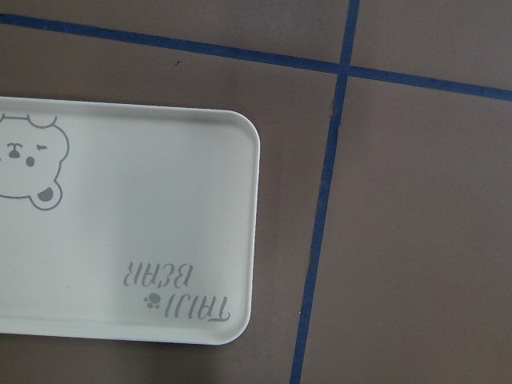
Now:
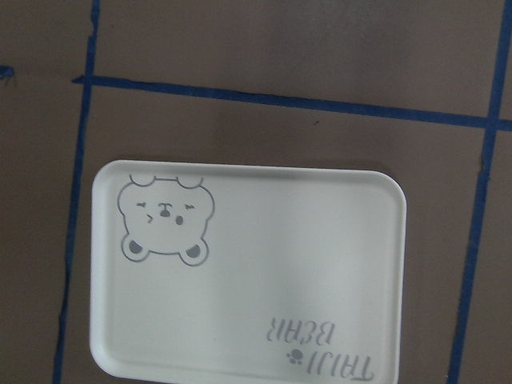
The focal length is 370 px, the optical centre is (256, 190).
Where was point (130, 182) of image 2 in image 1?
out of view
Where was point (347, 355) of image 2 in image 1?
[205, 296]
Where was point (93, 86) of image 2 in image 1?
out of view
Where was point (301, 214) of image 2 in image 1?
[160, 155]
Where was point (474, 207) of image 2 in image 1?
[325, 150]
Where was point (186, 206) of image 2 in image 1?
[38, 147]
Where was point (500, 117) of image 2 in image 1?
[351, 63]
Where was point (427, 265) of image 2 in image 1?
[282, 205]
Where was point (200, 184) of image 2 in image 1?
[53, 123]
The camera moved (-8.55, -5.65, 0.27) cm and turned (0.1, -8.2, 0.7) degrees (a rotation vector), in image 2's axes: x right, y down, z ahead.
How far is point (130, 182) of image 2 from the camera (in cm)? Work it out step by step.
In image 1: out of view, so can't triangulate
Depth ≈ 38.5 cm
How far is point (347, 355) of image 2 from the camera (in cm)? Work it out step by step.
In image 1: (205, 296)
Lens distortion: small
Corrected for the turn = (205, 296) rotated by (-0.1, 8.2, -0.7) degrees = (260, 296)
Parallax in x = 260 - 347 = -87 px
Pixels from centre = 260 - 256 = 4 px
Depth = (focal length · move right - pixels from centre · move ahead) / parallax = (370 · (-8.55) - 4 · 0.27) / (-87) = (-3163.5 - 1.08) / (-87) = -3164.58 / (-87) = 36.4 cm
